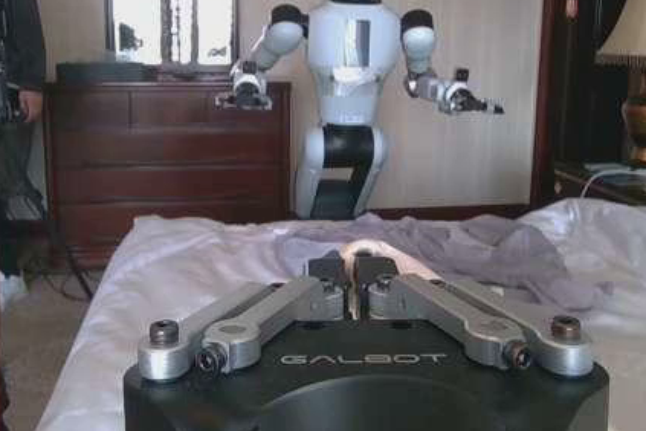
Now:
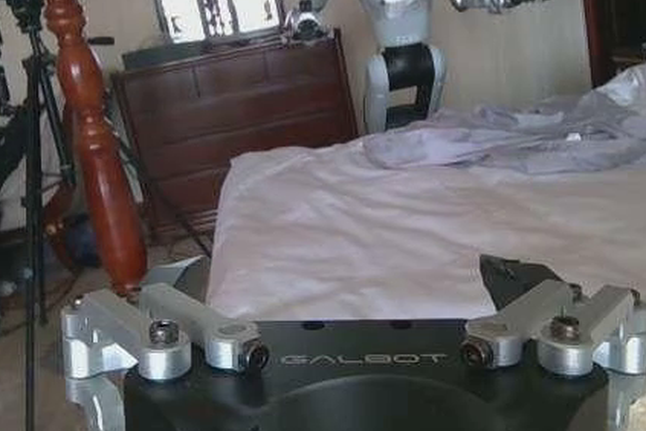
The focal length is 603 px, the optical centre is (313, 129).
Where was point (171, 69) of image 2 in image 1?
[107, 90]
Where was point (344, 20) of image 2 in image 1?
[296, 75]
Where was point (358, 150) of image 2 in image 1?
[270, 240]
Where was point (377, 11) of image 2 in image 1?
[325, 85]
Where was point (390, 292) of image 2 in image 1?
out of view
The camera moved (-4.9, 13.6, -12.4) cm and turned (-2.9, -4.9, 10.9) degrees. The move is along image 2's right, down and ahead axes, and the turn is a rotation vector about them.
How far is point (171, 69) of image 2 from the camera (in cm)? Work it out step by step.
Same point in image 1: (107, 90)
Lens distortion: small
With the camera's turn undone = (107, 90) rotated by (2.9, 4.9, -10.9) degrees = (156, 95)
Parallax in y = 95 - 69 = 26 px
Pixels from centre = 95 - 129 = -34 px
Depth = (focal length × move down - pixels from centre × move ahead) / parallax = (603 × 13.6 - (-34) × (-12.4)) / 26 = (8200.8 - 421.6) / 26 = 7779.2 / 26 = 299.2 cm
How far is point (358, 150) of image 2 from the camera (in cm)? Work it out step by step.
Same point in image 1: (270, 240)
Lens distortion: small
With the camera's turn undone = (270, 240) rotated by (2.9, 4.9, -10.9) degrees = (340, 210)
Parallax in y = 210 - 150 = 60 px
Pixels from centre = 210 - 129 = 81 px
Depth = (focal length × move down - pixels from centre × move ahead) / parallax = (603 × 13.6 - 81 × (-12.4)) / 60 = (8200.8 - (-1004.4)) / 60 = 9205.2 / 60 = 153.4 cm
